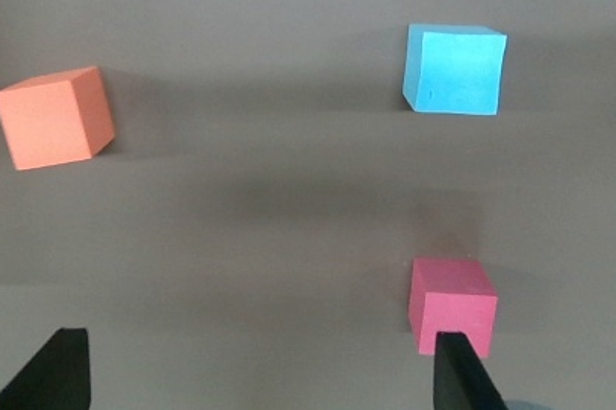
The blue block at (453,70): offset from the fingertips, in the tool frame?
right 11.9 centimeters, then up 7.7 centimeters, then forward 26.4 centimeters
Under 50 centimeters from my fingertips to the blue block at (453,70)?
yep
